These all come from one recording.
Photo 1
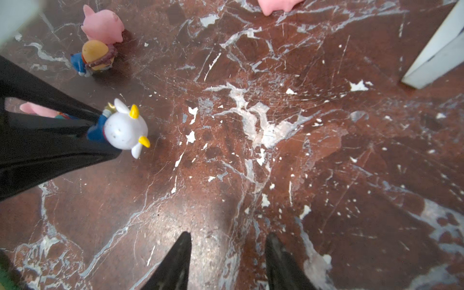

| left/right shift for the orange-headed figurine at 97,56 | Left by 136 mm. |
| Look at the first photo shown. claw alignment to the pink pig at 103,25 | Left by 136 mm; up by 118 mm. |
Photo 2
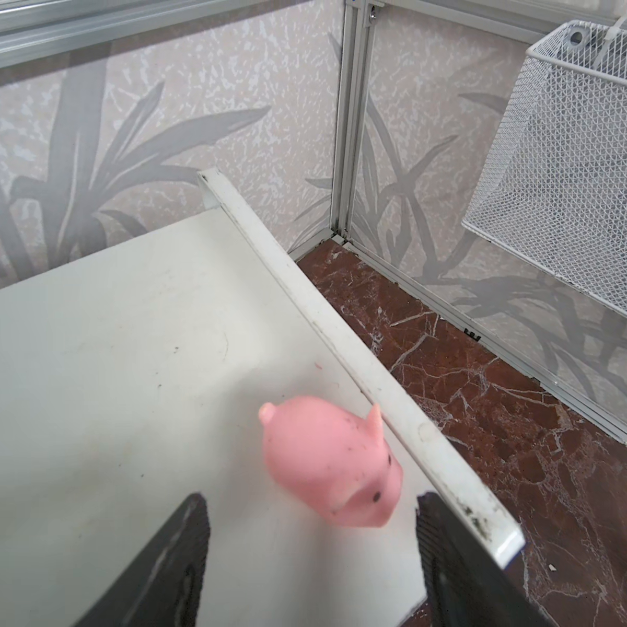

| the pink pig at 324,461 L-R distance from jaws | Right by 4 mm. |
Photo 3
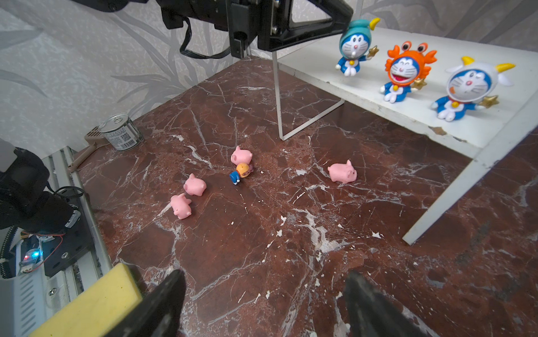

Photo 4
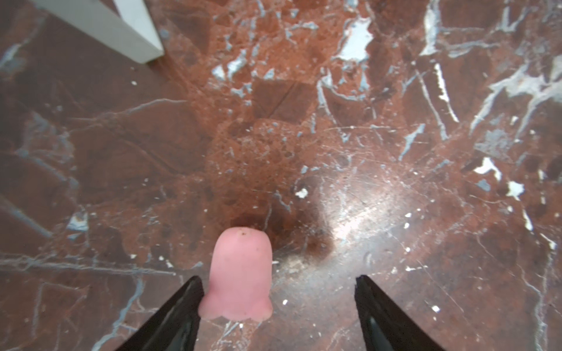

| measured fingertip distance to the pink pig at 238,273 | 20 mm. |
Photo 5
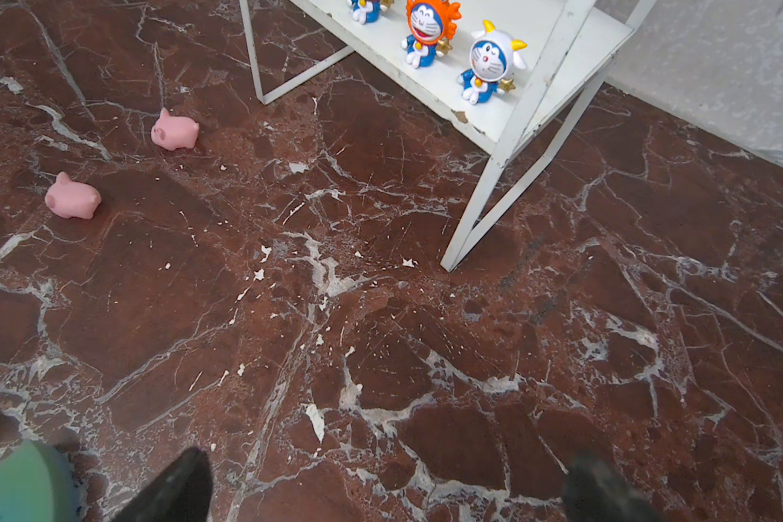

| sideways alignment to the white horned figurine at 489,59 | Right by 70 mm. |
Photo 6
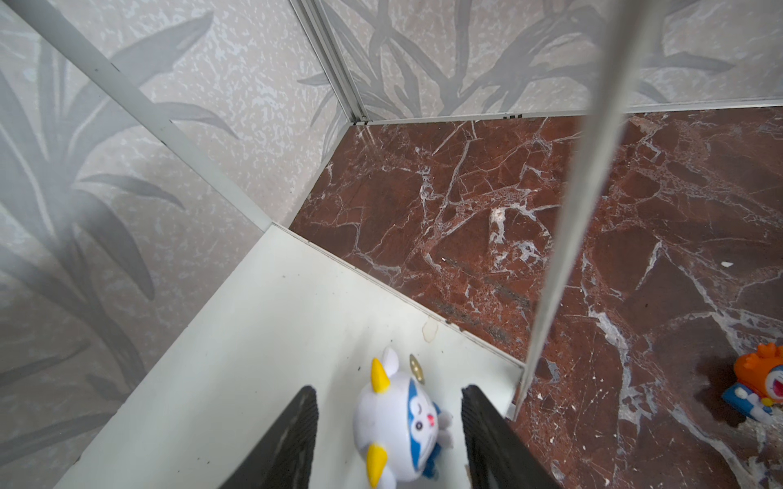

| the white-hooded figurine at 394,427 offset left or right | Right by 2 mm. |
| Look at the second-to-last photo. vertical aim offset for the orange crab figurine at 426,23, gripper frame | Up by 82 mm. |
